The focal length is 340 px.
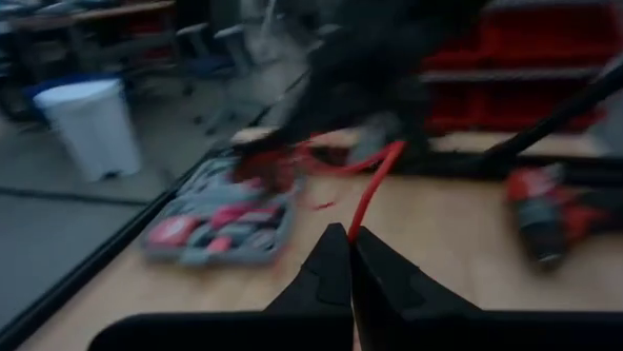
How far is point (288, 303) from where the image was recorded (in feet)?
0.199

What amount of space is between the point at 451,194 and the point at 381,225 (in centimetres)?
13.4

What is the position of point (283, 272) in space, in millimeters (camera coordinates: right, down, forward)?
(-35, 121, 425)

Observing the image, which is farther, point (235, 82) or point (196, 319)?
point (235, 82)

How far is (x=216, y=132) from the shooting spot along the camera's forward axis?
3114 mm

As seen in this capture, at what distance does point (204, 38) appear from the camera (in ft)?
10.595

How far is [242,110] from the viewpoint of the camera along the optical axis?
3.319 meters

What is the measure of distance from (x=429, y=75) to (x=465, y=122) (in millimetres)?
307

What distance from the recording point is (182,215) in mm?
512

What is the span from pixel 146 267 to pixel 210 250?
0.328 ft

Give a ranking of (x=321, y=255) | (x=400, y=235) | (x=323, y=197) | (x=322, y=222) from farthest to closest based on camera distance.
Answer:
1. (x=323, y=197)
2. (x=322, y=222)
3. (x=400, y=235)
4. (x=321, y=255)

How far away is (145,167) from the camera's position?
8.696ft

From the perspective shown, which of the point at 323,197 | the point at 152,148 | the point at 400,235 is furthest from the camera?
the point at 152,148

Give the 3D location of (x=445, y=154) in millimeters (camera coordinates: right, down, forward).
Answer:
(238, -37, 599)

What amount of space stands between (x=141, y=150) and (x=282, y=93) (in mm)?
1501

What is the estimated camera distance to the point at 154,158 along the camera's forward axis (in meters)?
2.772

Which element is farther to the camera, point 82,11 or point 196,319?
point 82,11

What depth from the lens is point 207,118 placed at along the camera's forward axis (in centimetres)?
345.1

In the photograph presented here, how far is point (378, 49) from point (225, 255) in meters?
0.314

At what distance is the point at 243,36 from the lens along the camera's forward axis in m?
2.817

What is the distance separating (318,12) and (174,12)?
397.6cm

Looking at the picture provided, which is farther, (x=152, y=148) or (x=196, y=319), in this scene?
(x=152, y=148)

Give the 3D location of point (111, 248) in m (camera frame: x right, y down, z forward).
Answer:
(-0.282, 0.102, 0.482)
